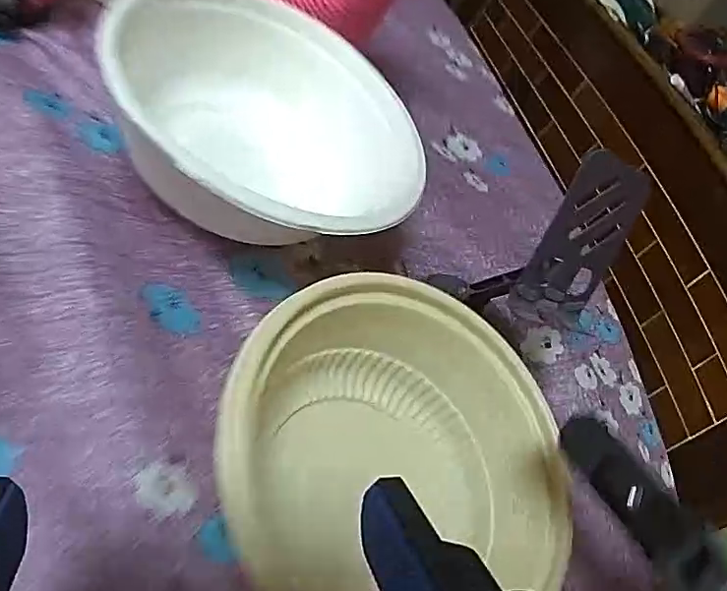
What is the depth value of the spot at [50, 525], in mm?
About 155 millimetres.

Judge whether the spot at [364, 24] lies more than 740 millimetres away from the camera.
Nope.

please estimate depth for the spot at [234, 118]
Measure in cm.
About 30 centimetres.

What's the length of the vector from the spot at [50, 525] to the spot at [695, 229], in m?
About 0.95 metres.

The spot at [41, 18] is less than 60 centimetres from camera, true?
Yep.

